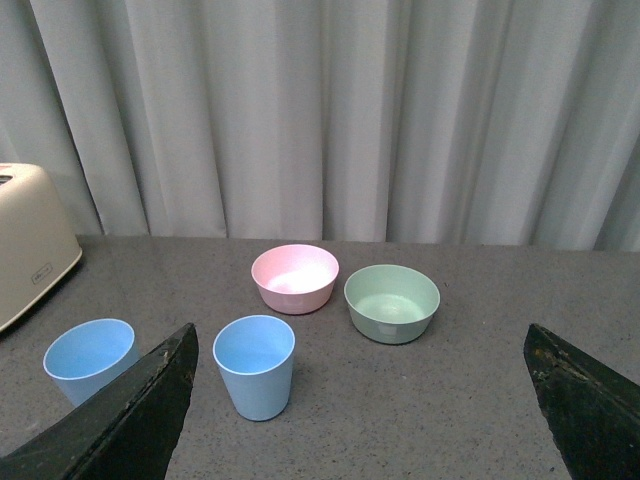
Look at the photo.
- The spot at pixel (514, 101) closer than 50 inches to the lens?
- Yes
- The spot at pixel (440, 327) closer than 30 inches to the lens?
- Yes
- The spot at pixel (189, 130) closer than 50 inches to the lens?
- Yes
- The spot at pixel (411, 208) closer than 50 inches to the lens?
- Yes
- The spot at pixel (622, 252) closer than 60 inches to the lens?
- Yes
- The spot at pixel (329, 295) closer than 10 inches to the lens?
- No
